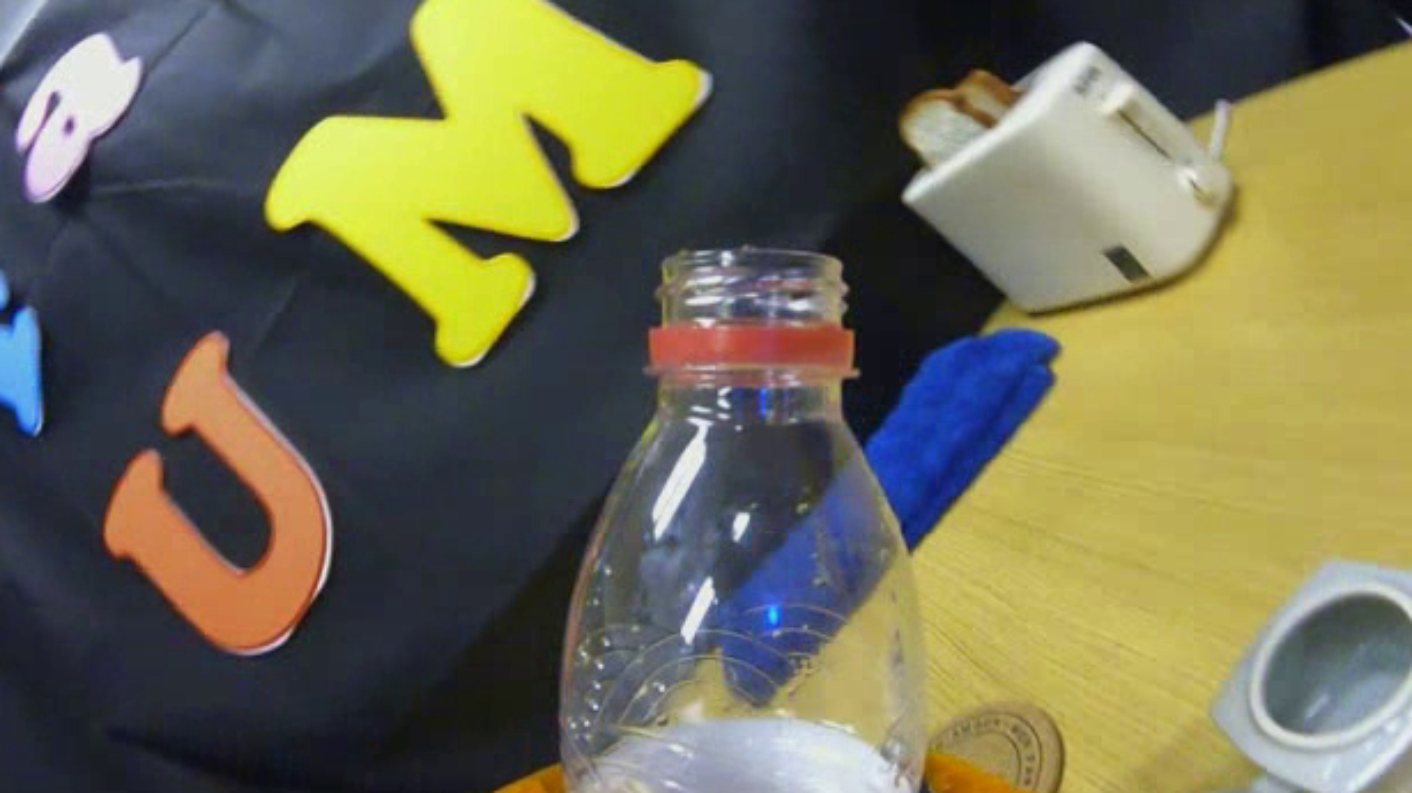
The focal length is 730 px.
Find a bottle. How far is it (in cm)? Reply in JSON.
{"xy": [746, 644], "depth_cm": 9.3}
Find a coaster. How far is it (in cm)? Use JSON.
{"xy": [1001, 736], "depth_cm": 26.2}
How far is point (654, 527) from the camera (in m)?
0.098
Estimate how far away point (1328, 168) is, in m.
0.334
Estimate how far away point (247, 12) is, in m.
0.505
